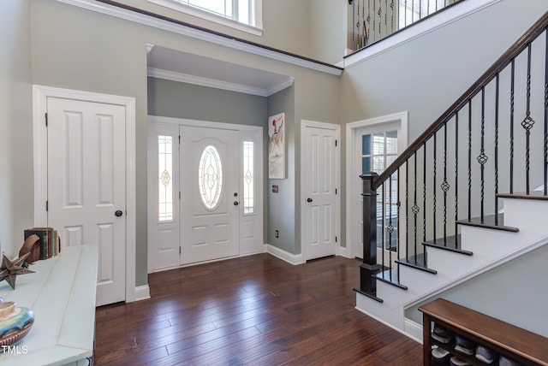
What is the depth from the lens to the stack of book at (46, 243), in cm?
188.1
